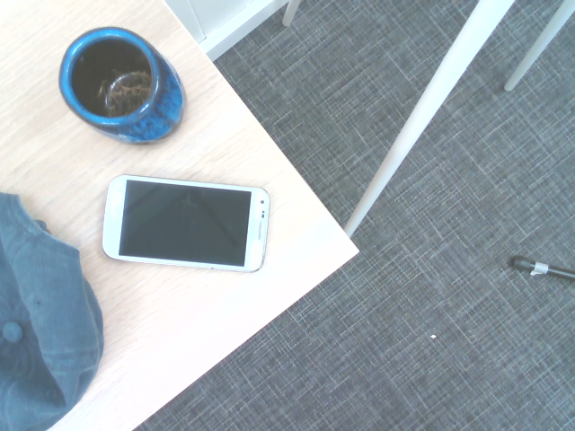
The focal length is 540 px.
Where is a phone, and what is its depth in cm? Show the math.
Pixel: (168, 222)
Edge pixels: (104, 215), (266, 231)
Size in pixels = √((266 - 104)² + (231 - 215)²) = 163 px
Actual size ≈ 12.8 cm
Distance = focal length · actual size / size in pixels = 540 · 12.8 / 163 = 42.4 cm
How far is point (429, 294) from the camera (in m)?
1.171
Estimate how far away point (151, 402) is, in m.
0.434
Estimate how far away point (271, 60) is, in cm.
122.4
